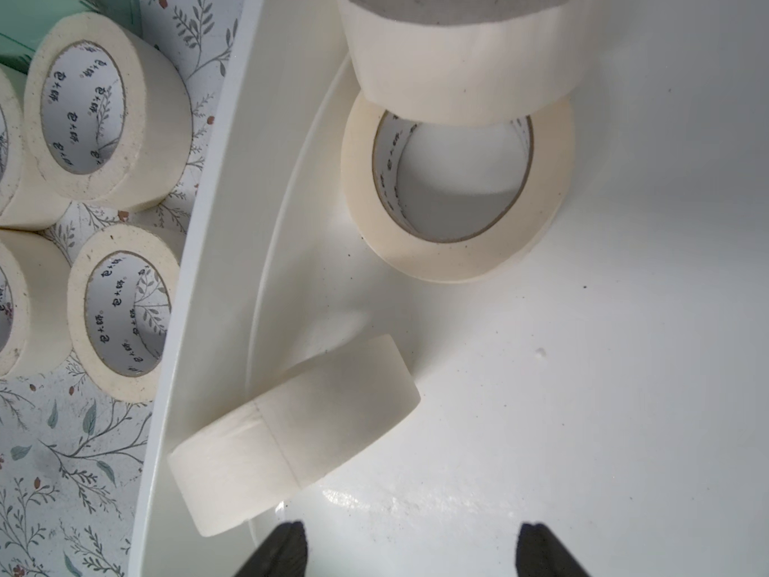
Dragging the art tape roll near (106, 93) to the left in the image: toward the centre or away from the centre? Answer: away from the centre
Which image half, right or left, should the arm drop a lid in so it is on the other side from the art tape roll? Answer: right
